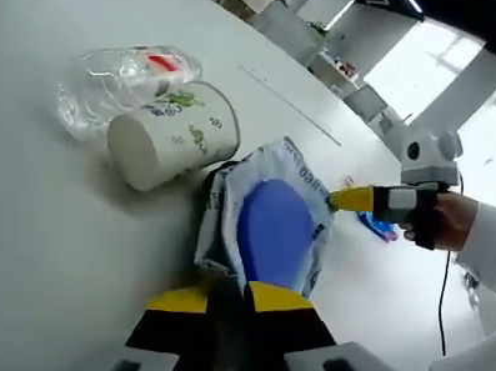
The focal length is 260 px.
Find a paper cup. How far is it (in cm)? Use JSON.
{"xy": [175, 134], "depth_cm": 15.9}
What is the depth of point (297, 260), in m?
0.170
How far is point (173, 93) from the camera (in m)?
0.183
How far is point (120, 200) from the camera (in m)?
0.165
